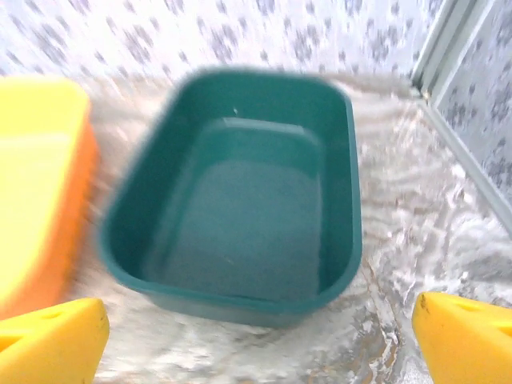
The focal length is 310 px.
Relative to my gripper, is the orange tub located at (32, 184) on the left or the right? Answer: Confirmed: left.
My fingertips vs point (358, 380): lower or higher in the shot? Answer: In the shot, the fingertips appear higher than point (358, 380).
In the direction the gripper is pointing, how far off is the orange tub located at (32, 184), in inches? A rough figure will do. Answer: 8 inches ahead.
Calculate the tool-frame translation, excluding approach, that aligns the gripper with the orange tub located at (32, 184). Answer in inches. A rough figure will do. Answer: It's 8 inches left and 2 inches down in the gripper's frame.
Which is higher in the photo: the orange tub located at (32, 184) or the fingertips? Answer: In the photo, the orange tub located at (32, 184) appears higher than the fingertips.
